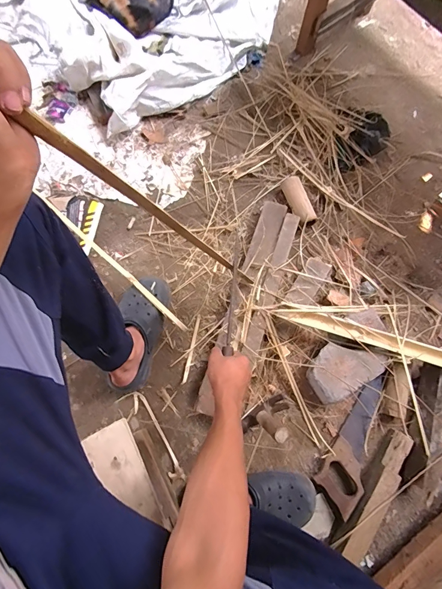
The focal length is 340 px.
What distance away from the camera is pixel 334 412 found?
79.2 centimetres

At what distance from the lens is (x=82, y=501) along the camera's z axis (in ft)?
1.257

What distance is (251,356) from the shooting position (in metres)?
0.766

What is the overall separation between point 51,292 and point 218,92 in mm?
887

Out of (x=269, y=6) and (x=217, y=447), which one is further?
(x=269, y=6)

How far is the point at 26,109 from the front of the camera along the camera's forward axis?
0.235m

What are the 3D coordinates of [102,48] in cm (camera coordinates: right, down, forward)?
(-34.4, -71.8, 98.9)

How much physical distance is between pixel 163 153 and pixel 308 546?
0.964 metres

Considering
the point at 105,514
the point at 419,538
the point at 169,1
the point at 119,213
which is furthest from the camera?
the point at 169,1

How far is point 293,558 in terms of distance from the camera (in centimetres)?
42.4

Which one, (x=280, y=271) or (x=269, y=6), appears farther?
(x=269, y=6)

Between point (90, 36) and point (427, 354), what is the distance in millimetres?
1260

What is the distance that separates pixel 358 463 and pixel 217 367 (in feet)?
1.371

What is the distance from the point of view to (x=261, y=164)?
969 millimetres

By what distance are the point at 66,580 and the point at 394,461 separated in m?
0.657

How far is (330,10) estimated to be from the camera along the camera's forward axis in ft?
3.250

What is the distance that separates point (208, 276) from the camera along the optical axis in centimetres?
90.0

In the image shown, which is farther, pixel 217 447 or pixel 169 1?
pixel 169 1

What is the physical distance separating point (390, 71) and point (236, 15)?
51.6cm

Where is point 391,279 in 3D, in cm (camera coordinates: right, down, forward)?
(45.6, -4.1, 90.4)

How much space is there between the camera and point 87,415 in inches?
31.24

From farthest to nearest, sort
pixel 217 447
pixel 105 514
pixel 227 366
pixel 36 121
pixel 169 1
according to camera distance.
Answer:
pixel 169 1
pixel 227 366
pixel 217 447
pixel 105 514
pixel 36 121

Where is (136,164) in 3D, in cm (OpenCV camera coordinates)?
(-24.4, -37.6, 98.1)
